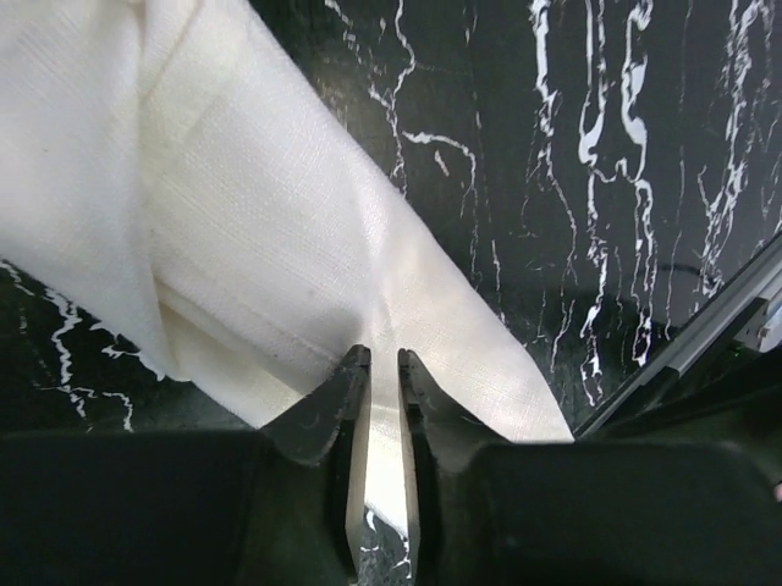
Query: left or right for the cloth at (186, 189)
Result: Left
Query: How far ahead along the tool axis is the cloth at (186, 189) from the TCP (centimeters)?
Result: 0.6cm
